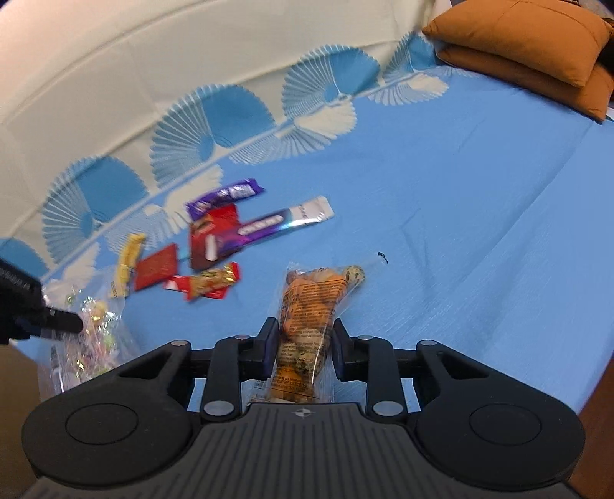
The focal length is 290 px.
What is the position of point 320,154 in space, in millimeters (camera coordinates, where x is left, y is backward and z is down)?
(-26, -436, -163)

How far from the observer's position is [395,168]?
36.2 centimetres

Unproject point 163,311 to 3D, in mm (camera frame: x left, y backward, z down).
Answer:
(169, -310, 65)

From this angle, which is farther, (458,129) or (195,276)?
(458,129)

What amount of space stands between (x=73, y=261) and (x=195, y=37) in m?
0.523

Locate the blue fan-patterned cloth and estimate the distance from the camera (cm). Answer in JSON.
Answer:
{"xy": [479, 191], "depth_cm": 29.3}

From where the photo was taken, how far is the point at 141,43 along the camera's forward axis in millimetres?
369

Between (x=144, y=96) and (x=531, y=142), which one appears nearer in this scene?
(x=531, y=142)

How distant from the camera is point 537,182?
274 mm

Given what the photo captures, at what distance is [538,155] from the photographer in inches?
11.94

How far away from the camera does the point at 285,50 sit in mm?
494

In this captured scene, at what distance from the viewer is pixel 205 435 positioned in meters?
0.047

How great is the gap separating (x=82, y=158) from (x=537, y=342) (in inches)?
28.21

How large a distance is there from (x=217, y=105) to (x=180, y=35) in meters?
0.180

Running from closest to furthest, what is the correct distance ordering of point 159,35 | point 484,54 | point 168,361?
point 168,361, point 159,35, point 484,54

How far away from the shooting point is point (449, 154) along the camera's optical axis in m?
0.354

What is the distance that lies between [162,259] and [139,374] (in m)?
0.338

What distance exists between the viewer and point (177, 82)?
442 millimetres
